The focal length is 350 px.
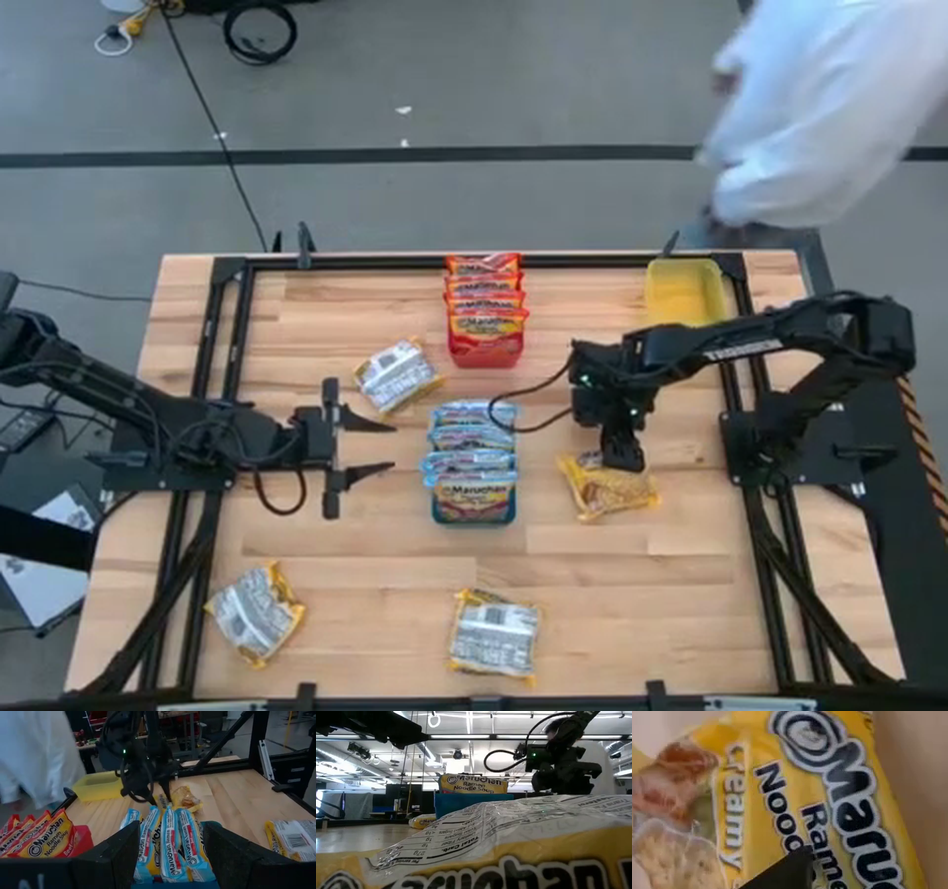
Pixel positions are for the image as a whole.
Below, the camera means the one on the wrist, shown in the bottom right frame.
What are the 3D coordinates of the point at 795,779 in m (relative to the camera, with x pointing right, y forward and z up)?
(0.002, 0.107, 0.006)

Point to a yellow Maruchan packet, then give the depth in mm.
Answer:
[824,819], 104 mm

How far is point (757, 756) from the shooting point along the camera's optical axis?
0.365ft

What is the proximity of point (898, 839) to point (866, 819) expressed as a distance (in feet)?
0.036

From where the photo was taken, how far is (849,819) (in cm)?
10.0

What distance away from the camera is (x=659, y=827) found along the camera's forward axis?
0.137m

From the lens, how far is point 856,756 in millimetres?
99

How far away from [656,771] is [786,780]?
0.051m

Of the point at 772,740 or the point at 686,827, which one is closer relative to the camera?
the point at 772,740

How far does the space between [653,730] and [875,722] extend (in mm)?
107

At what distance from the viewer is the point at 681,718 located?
16.5 cm

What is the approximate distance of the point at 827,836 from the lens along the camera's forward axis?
0.103 m

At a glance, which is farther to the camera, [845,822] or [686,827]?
[686,827]

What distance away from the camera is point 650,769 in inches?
5.27

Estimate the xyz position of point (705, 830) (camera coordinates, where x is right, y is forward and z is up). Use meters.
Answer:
(-0.028, 0.127, -0.010)

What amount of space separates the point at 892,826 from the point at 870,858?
1.1cm

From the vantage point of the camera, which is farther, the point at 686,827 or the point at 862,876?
the point at 686,827

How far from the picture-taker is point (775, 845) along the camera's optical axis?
11.1 centimetres
